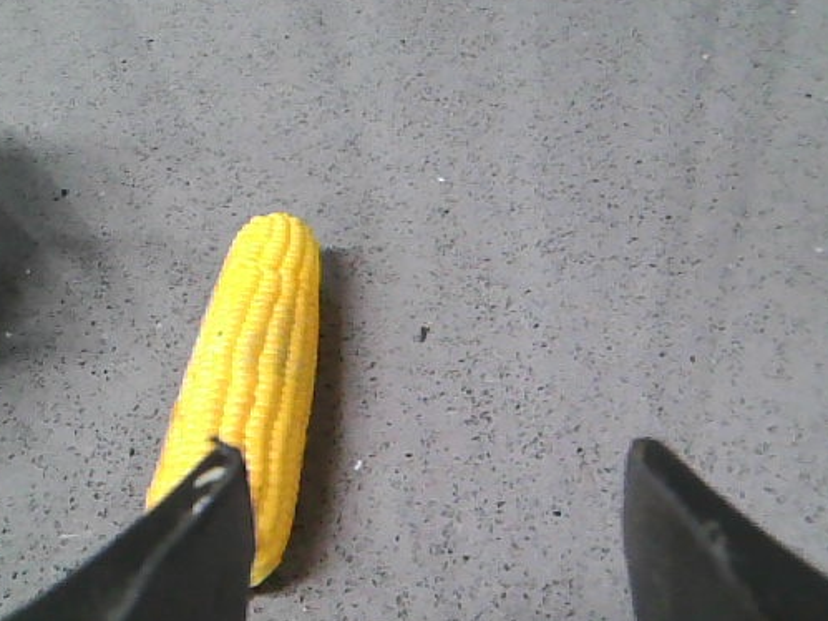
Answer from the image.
With respect to the fingers, the corn is located on the left.
Looking down the gripper's axis, the fingertips are behind the corn by 15.5 cm.
